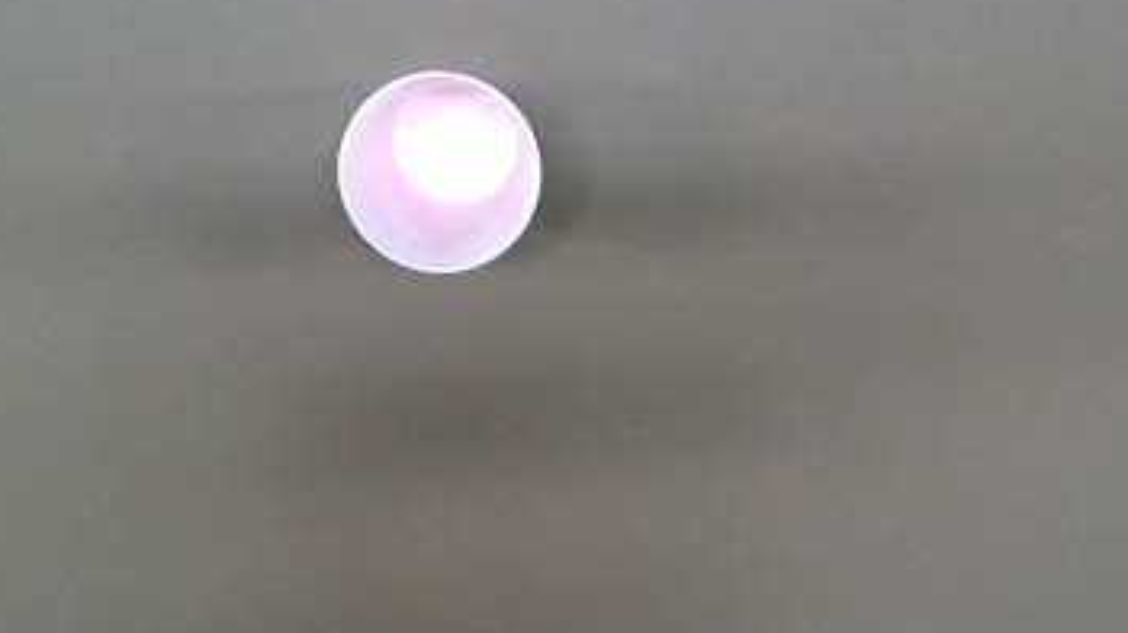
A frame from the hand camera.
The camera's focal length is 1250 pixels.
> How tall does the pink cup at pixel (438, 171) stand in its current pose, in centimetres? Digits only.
5.8
